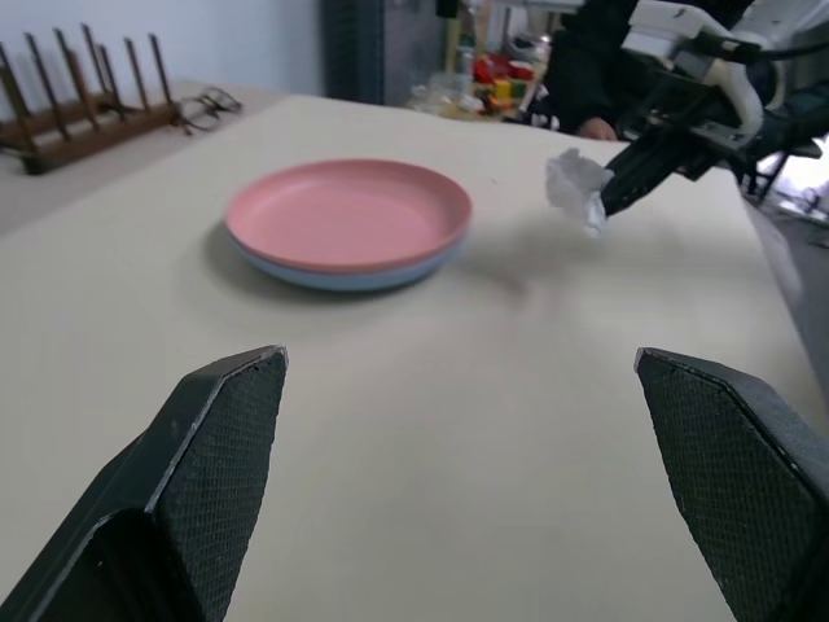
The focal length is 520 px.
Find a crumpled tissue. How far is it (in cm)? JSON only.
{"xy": [573, 188], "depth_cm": 33.5}
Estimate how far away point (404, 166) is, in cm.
45.0
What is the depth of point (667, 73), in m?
0.314
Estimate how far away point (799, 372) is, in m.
0.305
